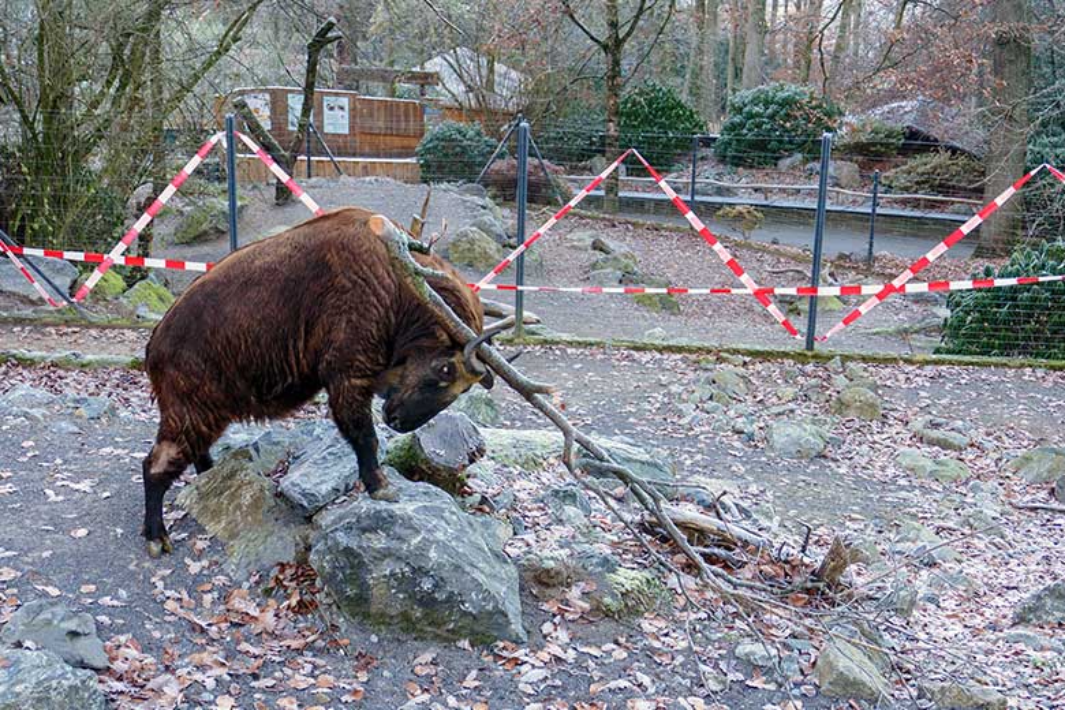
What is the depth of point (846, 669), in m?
4.285
